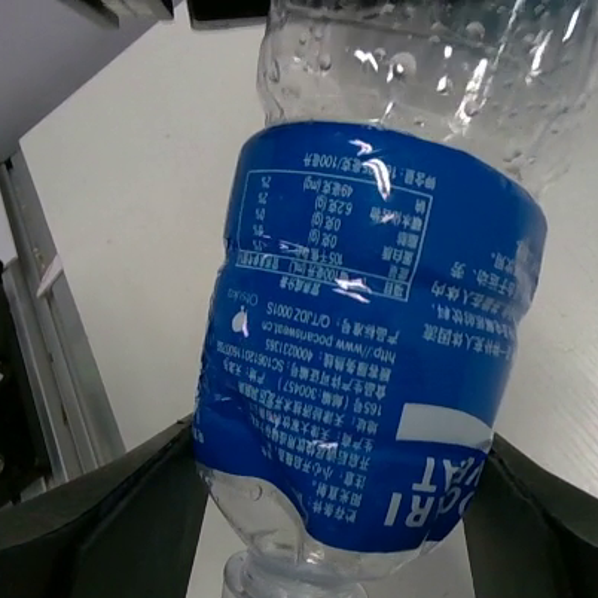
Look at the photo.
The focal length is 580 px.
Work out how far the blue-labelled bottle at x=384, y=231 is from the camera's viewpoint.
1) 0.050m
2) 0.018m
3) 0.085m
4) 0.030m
3)
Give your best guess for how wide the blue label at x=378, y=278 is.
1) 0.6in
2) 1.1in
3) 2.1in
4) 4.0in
3)
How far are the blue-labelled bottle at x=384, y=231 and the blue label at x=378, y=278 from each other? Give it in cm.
0.7cm.
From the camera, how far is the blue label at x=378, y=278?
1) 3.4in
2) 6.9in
1)
